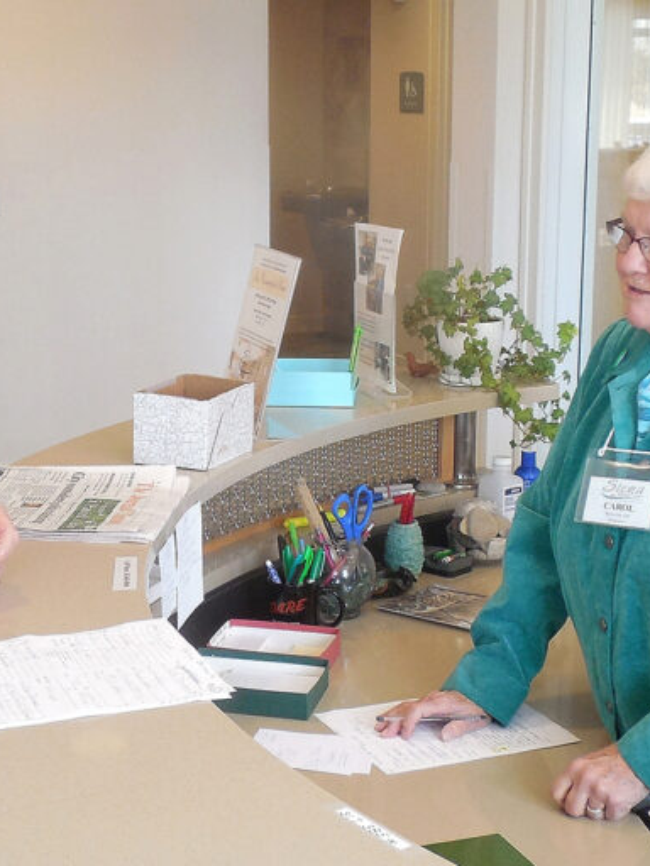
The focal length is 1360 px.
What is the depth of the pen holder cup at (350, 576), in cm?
245.5
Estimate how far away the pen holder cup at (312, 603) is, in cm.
241.0
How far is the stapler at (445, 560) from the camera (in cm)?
269.7
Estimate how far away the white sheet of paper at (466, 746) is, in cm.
188.7
